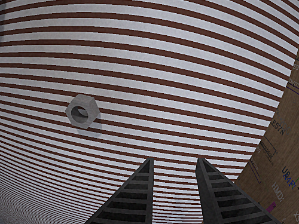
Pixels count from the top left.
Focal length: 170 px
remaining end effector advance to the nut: 59 mm
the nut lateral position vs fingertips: left by 83 mm
